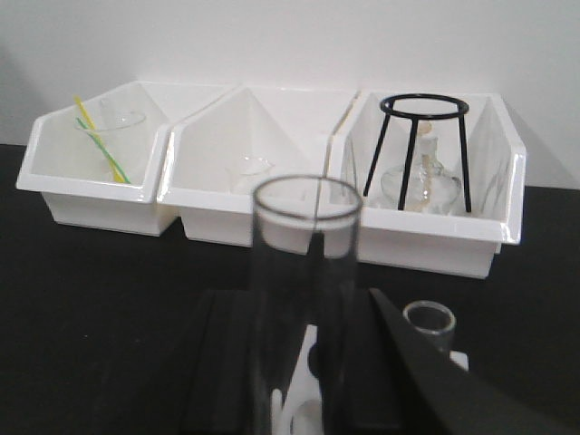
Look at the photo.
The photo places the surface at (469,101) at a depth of 52.4 centimeters.
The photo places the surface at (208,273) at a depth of 41.2 centimeters.
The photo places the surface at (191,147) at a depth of 45.5 centimeters.
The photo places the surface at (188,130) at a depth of 44.7 centimeters.
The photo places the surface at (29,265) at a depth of 43.2 centimeters.
